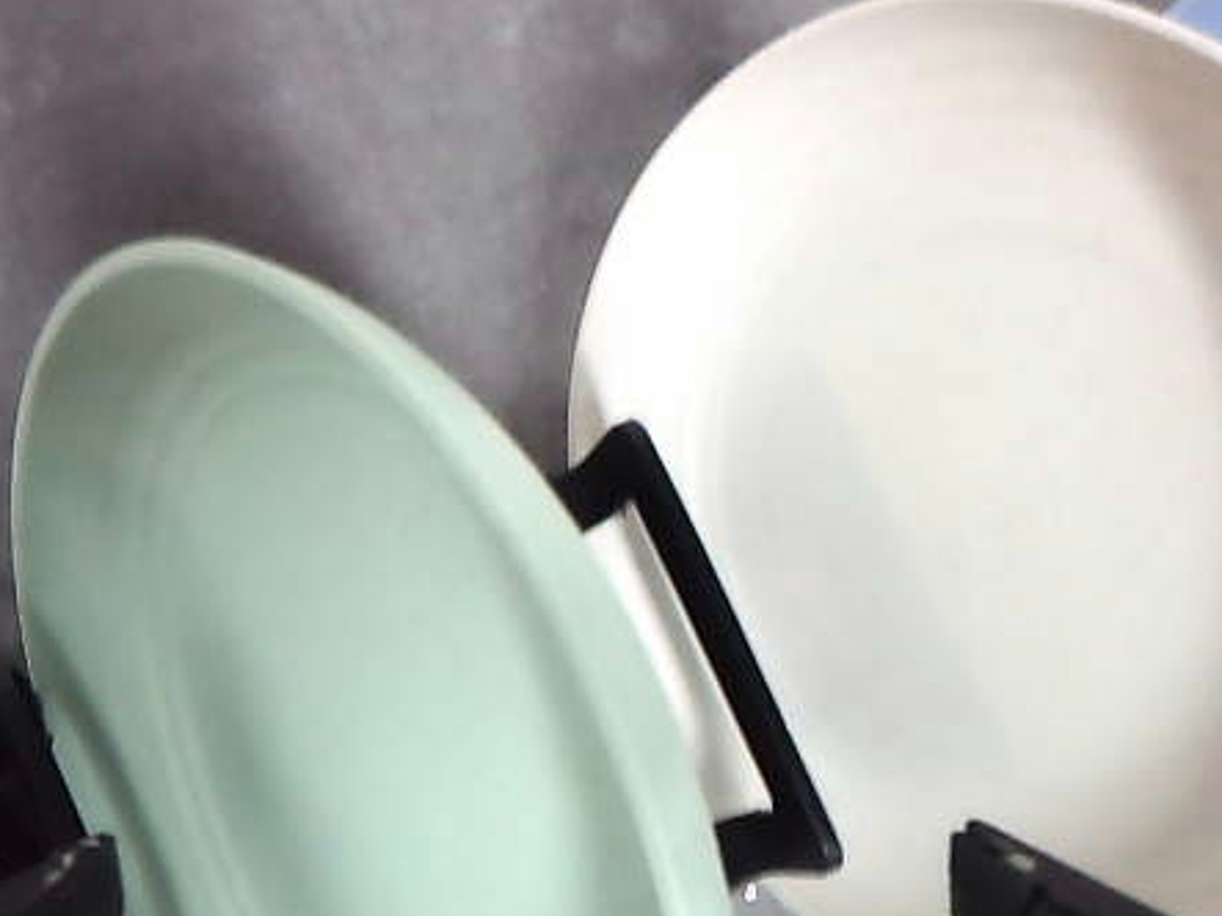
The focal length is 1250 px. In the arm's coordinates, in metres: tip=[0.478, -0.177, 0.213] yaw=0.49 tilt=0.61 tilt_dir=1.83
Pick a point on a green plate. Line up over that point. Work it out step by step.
Green plate: pixel (357, 812)
Where the gripper would land: (460, 888)
Offset right in the picture ~ -0.019 m
Offset up in the picture ~ 0.016 m
Picture right, in the arm's axes = (cos(yaw), sin(yaw)) = (cos(0.49), sin(0.49)) = (0.882, 0.471)
Picture up, in the arm's axes = (-sin(yaw), cos(yaw)) = (-0.471, 0.882)
Move = offset right * picture right + offset up * picture up = -0.019 * (0.882, 0.471) + 0.016 * (-0.471, 0.882) = (-0.024, 0.005) m
New position = tip + move = (0.478, -0.177) + (-0.024, 0.005) = (0.454, -0.172) m
Length of the move = sqrt((-0.024)**2 + 0.005**2) = 0.025 m
Lined up before moving (within 0.02 m)? 0.025 >= 0.02, so no
